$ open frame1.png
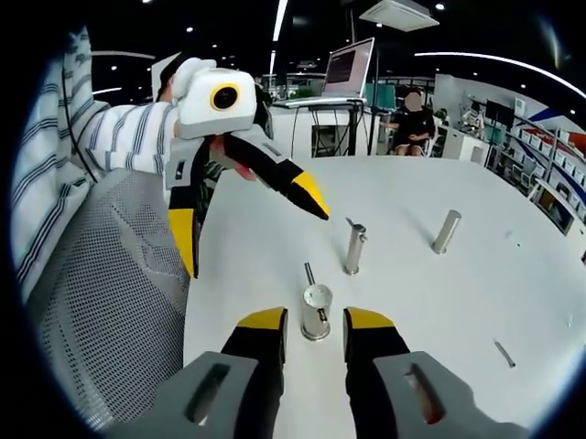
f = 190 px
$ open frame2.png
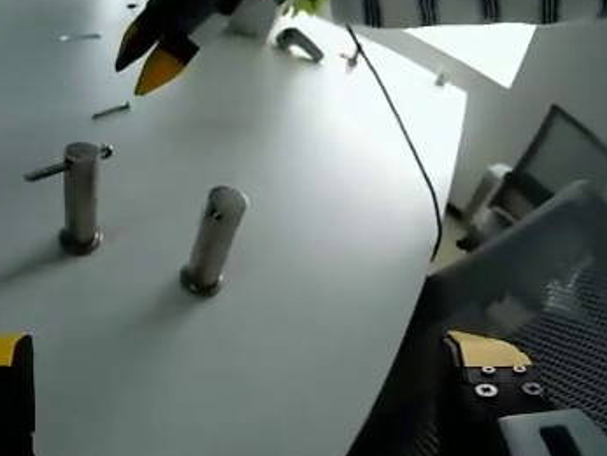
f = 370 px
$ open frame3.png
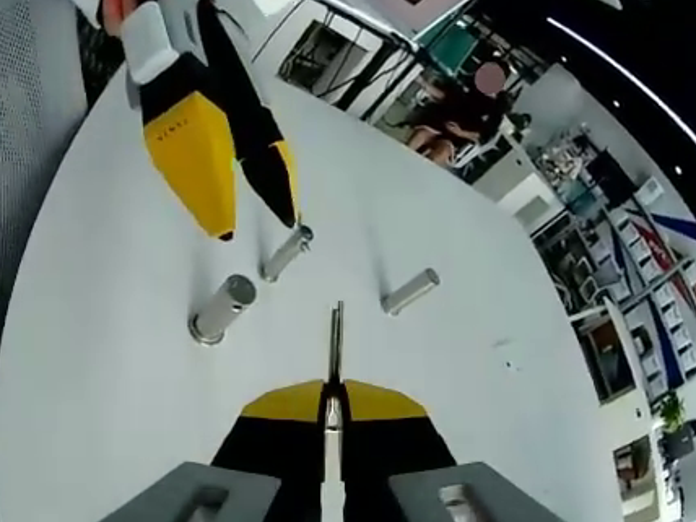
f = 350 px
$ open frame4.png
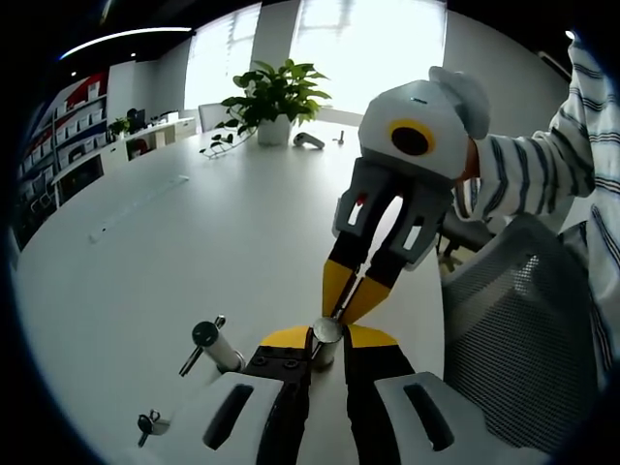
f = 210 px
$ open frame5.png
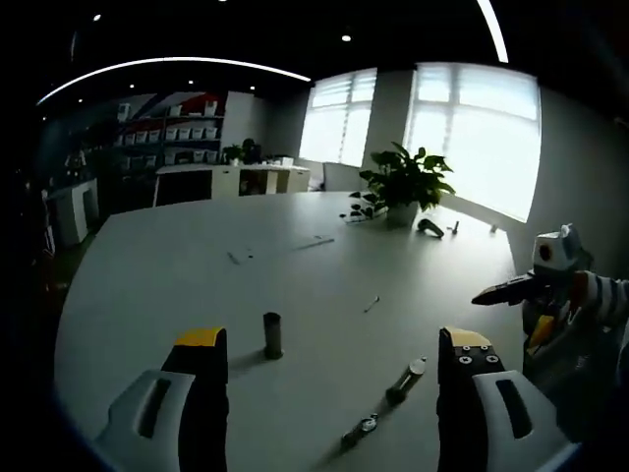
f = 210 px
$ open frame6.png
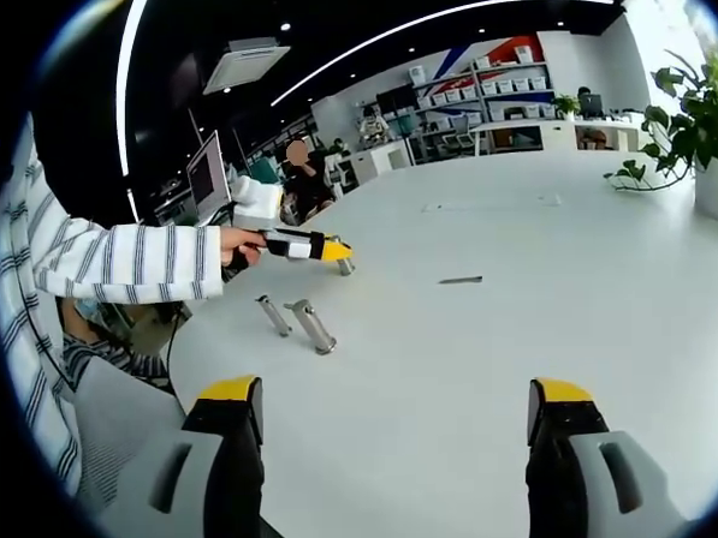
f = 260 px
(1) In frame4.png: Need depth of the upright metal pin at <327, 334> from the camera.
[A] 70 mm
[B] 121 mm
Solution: B
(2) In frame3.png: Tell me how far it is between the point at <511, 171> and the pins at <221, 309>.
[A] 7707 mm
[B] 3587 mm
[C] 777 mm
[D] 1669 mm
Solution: B
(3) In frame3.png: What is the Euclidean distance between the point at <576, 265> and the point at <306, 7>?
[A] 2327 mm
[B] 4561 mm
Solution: B
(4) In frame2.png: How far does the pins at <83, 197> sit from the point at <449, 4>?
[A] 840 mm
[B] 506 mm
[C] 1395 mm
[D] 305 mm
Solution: D
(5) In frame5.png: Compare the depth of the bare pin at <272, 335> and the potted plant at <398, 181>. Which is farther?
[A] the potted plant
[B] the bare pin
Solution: A
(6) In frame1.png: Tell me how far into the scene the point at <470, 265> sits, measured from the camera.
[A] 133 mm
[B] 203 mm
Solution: B
